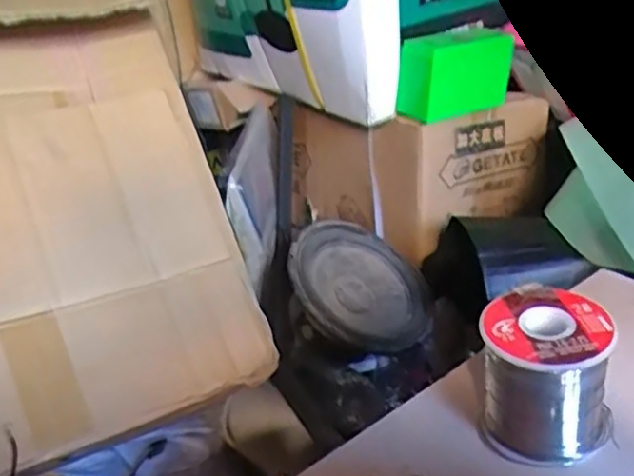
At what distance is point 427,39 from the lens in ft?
2.77

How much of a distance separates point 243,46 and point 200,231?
0.45 m

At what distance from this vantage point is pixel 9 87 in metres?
0.66

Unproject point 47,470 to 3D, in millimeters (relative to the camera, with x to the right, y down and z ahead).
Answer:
(-280, 242, 688)

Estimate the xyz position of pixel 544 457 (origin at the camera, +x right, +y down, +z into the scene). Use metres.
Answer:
(0.115, 0.111, 0.335)

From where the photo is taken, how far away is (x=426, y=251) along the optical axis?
92.5 centimetres

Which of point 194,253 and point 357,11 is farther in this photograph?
point 357,11

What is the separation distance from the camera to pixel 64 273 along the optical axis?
1.956ft

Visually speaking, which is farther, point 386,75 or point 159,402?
point 386,75

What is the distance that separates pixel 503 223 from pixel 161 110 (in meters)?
0.44

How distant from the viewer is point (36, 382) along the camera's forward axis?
541mm

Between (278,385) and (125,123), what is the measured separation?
0.39 metres

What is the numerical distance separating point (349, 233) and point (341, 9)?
0.29 metres

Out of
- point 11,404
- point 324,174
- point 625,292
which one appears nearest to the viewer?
point 625,292

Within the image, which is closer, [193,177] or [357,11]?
[193,177]

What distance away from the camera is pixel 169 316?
0.62 m

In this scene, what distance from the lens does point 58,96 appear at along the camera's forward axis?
654 mm

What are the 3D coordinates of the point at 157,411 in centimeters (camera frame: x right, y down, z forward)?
(-13.8, 15.0, 57.2)

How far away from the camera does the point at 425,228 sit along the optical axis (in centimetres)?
91.2

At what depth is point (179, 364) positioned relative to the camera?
0.60 m

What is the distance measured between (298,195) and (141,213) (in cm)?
45.0

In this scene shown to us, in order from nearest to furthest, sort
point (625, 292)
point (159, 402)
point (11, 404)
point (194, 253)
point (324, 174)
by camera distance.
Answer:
1. point (625, 292)
2. point (11, 404)
3. point (159, 402)
4. point (194, 253)
5. point (324, 174)

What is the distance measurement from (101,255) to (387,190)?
0.43 m
